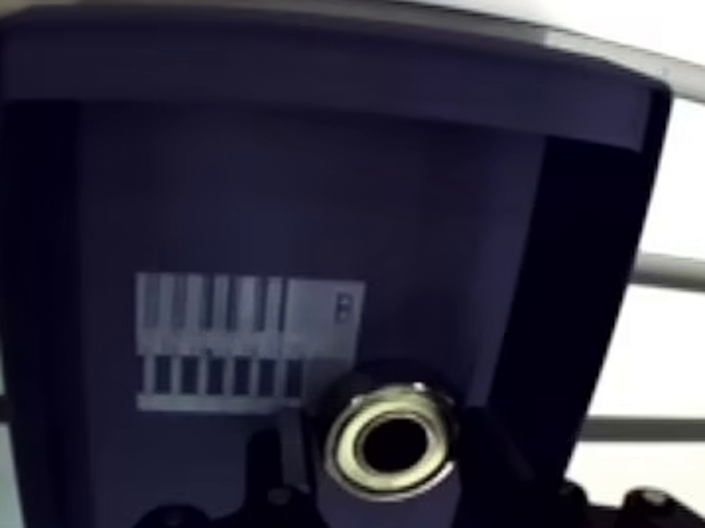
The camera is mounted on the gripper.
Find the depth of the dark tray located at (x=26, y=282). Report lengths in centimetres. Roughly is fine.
14 cm
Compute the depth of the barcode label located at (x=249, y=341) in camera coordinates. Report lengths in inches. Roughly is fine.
7 in
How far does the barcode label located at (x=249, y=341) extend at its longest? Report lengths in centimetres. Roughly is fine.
5 cm
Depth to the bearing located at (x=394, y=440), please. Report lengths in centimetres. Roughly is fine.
18 cm
